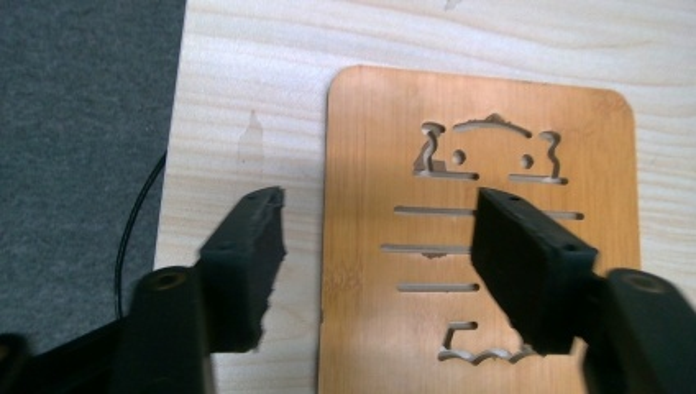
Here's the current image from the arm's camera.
Work out how far the board located at (493, 105) is from the camera's viewpoint. Give it in inches. 6.1 inches.
I'd like the distance from the camera to pixel (215, 46). Give it in inches. 5.5 inches.
What depth would a depth sensor at the camera report for pixel (499, 156)? Give it in inches. 6.0 inches.
Estimate the camera's range to pixel (688, 163). Give it in inches. 6.7 inches.
i need the depth for pixel (206, 128)
Give it in inches. 5.4 inches.
